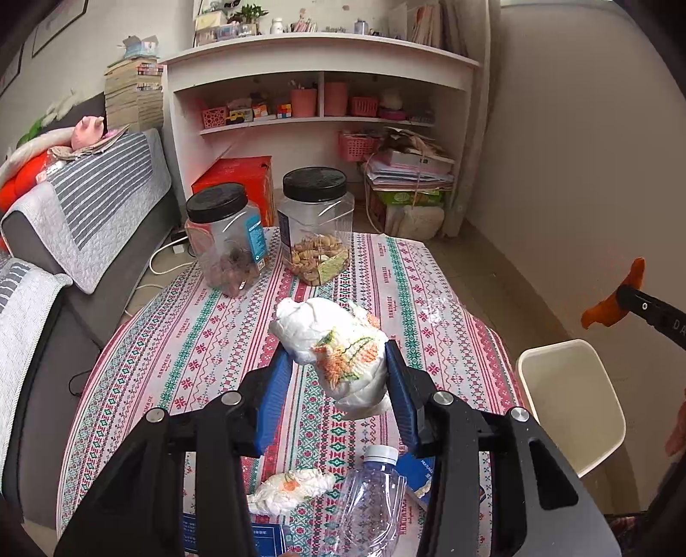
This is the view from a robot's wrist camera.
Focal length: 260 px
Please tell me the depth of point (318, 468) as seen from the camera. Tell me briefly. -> It's about 22 cm away.
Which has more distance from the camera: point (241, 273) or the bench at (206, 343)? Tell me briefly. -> That would be point (241, 273).
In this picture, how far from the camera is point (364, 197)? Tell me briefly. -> About 125 cm from the camera.
